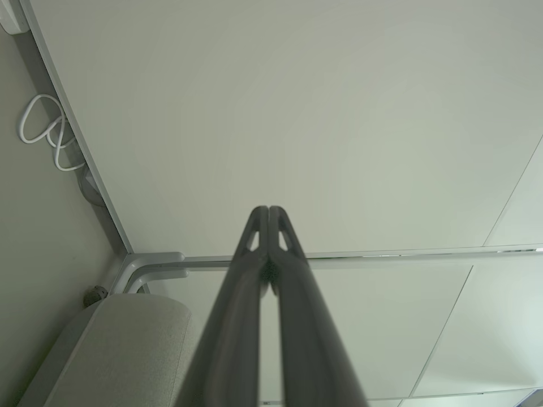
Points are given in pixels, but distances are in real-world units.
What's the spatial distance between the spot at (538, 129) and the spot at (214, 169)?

Approx. 33 inches.

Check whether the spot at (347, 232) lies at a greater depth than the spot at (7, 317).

Yes.

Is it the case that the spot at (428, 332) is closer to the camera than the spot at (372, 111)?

No.

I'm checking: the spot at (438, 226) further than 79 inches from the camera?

No.

